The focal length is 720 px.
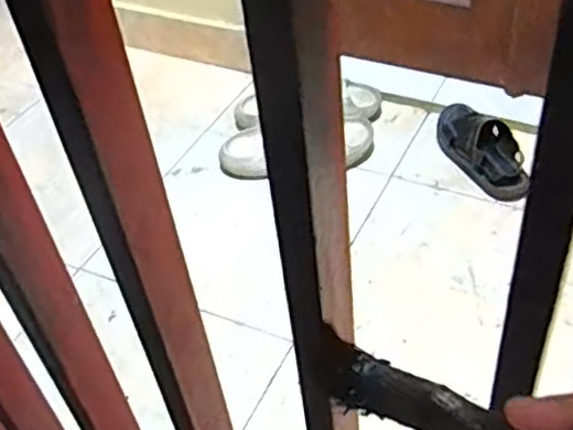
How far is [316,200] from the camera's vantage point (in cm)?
27.3

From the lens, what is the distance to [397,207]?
128.2 cm

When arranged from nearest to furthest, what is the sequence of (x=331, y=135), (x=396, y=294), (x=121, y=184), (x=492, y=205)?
(x=331, y=135) < (x=121, y=184) < (x=396, y=294) < (x=492, y=205)

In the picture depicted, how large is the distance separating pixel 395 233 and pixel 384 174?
0.539 feet

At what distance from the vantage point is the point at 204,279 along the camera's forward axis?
1432 millimetres

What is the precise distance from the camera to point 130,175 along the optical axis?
33.3 cm

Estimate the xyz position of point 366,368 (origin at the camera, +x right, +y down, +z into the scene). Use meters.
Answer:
(0.033, 0.062, 0.286)

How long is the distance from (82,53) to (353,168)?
43.14 inches

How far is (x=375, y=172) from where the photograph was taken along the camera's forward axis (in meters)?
1.352

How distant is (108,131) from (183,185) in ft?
3.684

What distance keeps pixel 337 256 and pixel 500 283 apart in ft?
2.878

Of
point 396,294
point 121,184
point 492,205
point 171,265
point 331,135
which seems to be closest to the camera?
point 331,135

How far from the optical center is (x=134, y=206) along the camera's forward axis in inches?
13.44

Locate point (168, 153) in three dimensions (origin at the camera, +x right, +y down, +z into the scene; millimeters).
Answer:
(-229, -120, 1436)

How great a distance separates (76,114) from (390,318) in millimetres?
895

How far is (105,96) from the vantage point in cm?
30.2

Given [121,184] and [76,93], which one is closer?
[76,93]

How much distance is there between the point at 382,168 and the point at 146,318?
1.030 meters

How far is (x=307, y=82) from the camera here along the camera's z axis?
0.777 ft

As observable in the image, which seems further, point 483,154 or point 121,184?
point 483,154

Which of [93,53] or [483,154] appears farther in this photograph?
[483,154]

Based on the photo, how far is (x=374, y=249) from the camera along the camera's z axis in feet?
3.938

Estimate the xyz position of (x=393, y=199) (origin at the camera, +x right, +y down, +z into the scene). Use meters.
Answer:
(0.199, -0.029, 1.302)
